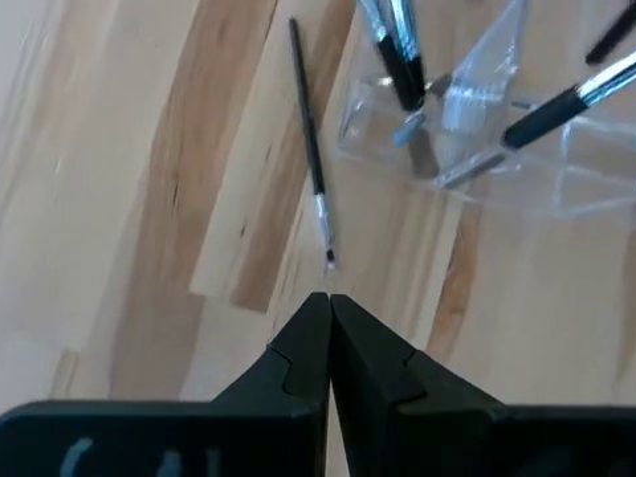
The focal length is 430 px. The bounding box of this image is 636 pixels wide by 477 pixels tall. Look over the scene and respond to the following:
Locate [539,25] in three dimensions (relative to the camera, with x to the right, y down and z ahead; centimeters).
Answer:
(12.9, -12.4, 25.7)

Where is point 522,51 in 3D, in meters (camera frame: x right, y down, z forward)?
(0.118, -0.109, 0.255)

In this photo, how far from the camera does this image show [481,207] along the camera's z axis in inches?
9.65

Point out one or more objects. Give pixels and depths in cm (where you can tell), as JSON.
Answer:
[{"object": "thin brush", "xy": [310, 146], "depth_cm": 24.0}, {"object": "clear cup", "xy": [505, 119]}]

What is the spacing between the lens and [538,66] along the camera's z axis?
255 mm

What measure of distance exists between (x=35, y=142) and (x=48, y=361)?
0.399 ft

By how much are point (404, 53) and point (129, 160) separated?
0.155 meters

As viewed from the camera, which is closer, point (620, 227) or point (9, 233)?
point (9, 233)

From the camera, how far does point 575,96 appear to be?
0.192 meters

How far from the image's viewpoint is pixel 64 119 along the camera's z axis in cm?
23.4

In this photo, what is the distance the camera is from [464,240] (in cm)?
24.3

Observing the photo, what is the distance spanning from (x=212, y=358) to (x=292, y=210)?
0.092m

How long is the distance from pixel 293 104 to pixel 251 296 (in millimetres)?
111

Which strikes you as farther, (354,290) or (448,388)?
(354,290)

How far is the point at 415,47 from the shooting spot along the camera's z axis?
181 millimetres

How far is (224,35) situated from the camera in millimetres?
245

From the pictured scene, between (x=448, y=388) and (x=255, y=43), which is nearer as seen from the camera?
(x=448, y=388)

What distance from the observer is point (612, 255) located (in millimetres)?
248
